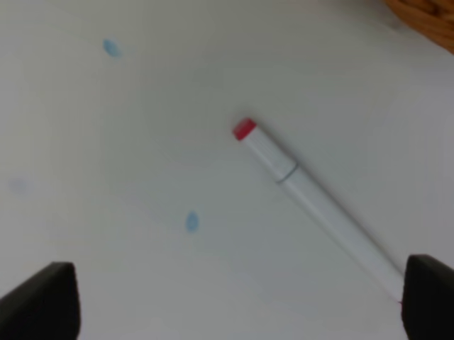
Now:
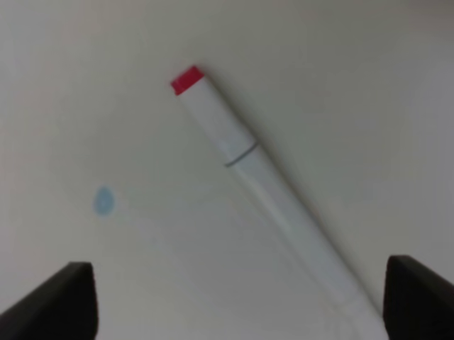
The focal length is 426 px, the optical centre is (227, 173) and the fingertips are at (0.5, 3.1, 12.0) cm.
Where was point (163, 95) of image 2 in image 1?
[227, 140]
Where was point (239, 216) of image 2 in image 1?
[292, 219]
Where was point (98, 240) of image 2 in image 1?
[187, 252]
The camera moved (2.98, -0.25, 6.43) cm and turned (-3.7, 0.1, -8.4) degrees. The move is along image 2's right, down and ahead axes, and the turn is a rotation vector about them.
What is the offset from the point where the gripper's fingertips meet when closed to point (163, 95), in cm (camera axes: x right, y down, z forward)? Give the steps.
Match in image 1: (227, 140)
Lens distortion: small
With the camera's turn undone = (227, 140) rotated by (3.7, -0.1, 8.4) degrees = (233, 113)
Disparity in x = 233 − 163 = 70 px
Pixels from centre = 233 − 227 = 6 px
Depth = (focal length × move right − pixels from centre × move ahead) ÷ disparity = (426 × 2.98 − 6 × 6.43) ÷ 70 = (1269.48 − 38.58) ÷ 70 = 1230.9 ÷ 70 = 17.6 cm
Right of the camera = (x − centre x) × depth ÷ focal length = (163 − 227) × 17.6 ÷ 426 = -2.6 cm
Down from the camera = (y − centre y) × depth ÷ focal length = (95 − 173) × 17.6 ÷ 426 = -3.2 cm
From the fingertips = (right, down, depth) − fingertips = (-2.6, -3.2, 17.6) − (0.5, 3.1, 12.0) = (-3.1, -6.3, 5.6) cm
Between the fingers? no
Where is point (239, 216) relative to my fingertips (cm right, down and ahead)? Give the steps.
Match in image 1: (292, 219)
Lens distortion: small
With the camera's turn undone = (292, 219) rotated by (3.7, -0.1, 8.4) degrees = (286, 200)
Disparity in x = 286 − 239 = 47 px
Pixels from centre = 286 − 227 = 59 px
Depth = (focal length × move right − pixels from centre × move ahead) ÷ disparity = (426 × 2.98 − 59 × 6.43) ÷ 47 = (1269.48 − 379.37) ÷ 47 = 890.11 ÷ 47 = 18.9 cm
Right of the camera = (x − centre x) × depth ÷ focal length = (239 − 227) × 18.9 ÷ 426 = 0.5 cm
Down from the camera = (y − centre y) × depth ÷ focal length = (216 − 173) × 18.9 ÷ 426 = 1.9 cm
From the fingertips = (right, down, depth) − fingertips = (0.5, 1.9, 18.9) − (0.5, 3.1, 12.0) = (0.0, -1.2, 6.9) cm
Between the fingers? no
